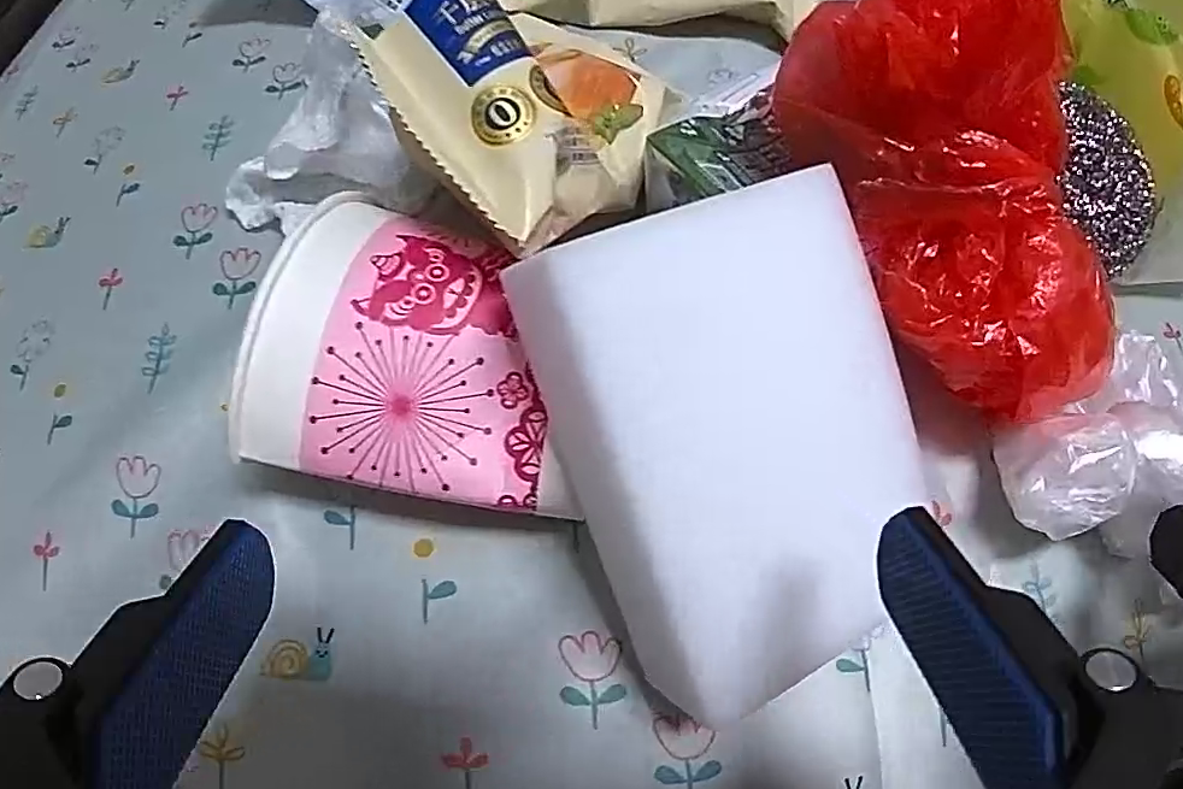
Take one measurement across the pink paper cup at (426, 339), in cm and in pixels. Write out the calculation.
Real size ≈ 6.3 cm
Endpoints: (396, 491), (449, 231)
Size in the image = √((449 − 396)² + (491 − 231)²) = 265 px
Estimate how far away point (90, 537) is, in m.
0.17
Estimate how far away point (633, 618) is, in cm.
14.3
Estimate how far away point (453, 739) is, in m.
0.15
